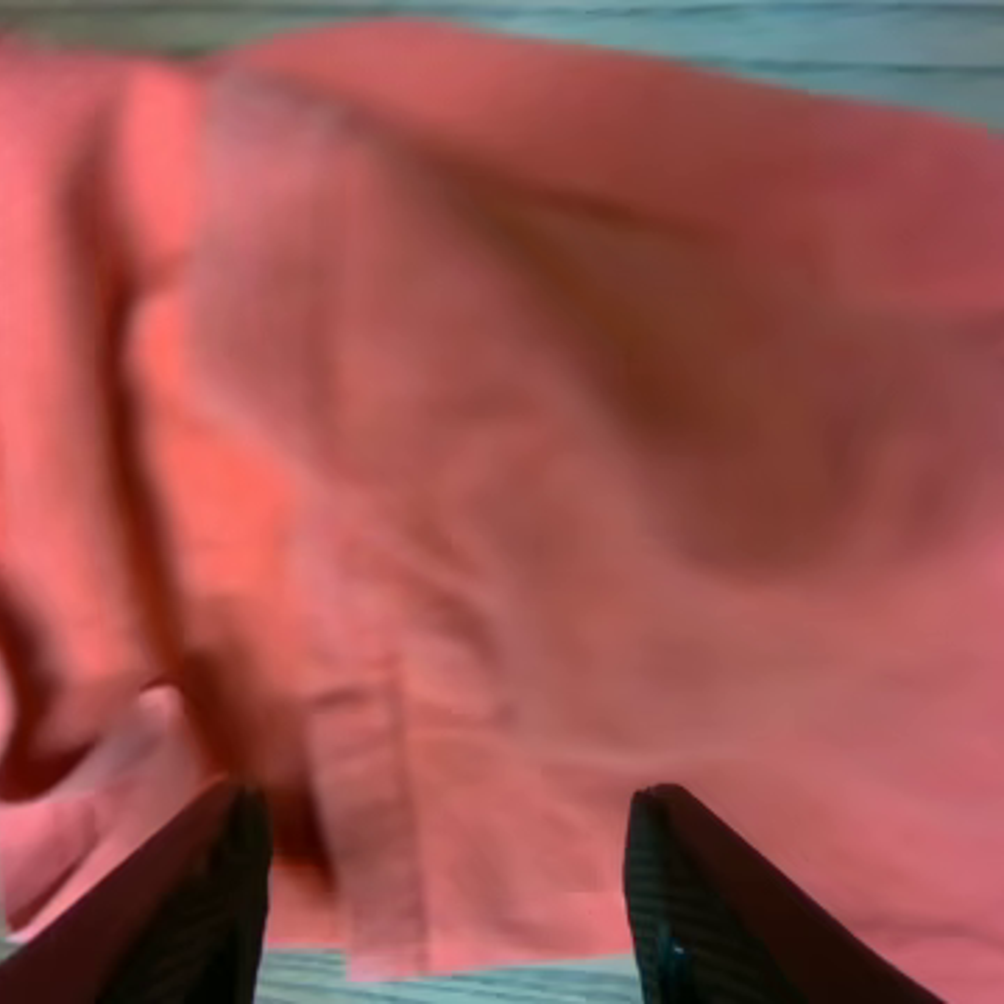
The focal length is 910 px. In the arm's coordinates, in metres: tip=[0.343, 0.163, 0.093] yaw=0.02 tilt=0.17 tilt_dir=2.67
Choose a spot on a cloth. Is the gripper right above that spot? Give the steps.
Cloth: pixel (430, 422)
Where the gripper would land: (512, 530)
Offset right in the image ≈ -0.016 m
Offset up in the image ≈ 0.020 m
Image right, in the arm's axes = (cos(yaw), sin(yaw)) = (cos(0.02), sin(0.02)) = (1.000, 0.020)
Image up, in the arm's axes = (-sin(yaw), cos(yaw)) = (-0.020, 1.000)
Move = offset right × image right + offset up × image up = -0.016 × (1.000, 0.020) + 0.020 × (-0.020, 1.000) = (-0.016, 0.020) m
New position = tip + move = (0.343, 0.163) + (-0.016, 0.020) = (0.327, 0.183) m
Length of the move = √((-0.016)² + 0.020²) = 0.026 m
Lined up (within 0.02 m)? 0.026 ≥ 0.02, so no
